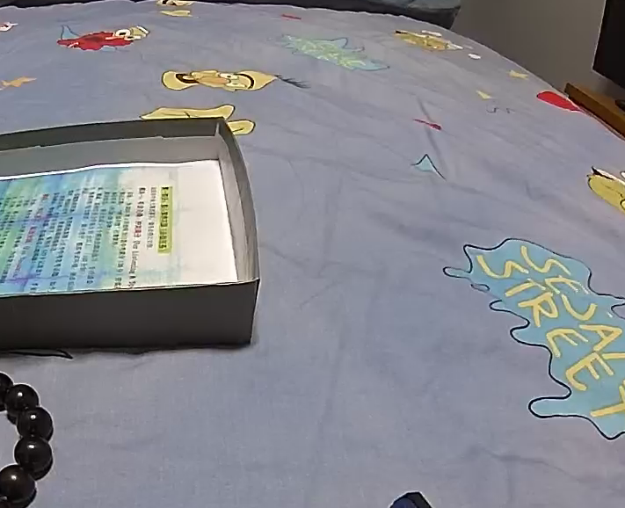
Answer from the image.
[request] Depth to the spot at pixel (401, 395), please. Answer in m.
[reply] About 0.236 metres
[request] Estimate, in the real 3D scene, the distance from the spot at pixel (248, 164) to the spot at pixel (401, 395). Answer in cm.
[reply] About 22.6 centimetres
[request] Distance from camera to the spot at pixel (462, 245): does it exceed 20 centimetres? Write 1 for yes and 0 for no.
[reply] 1
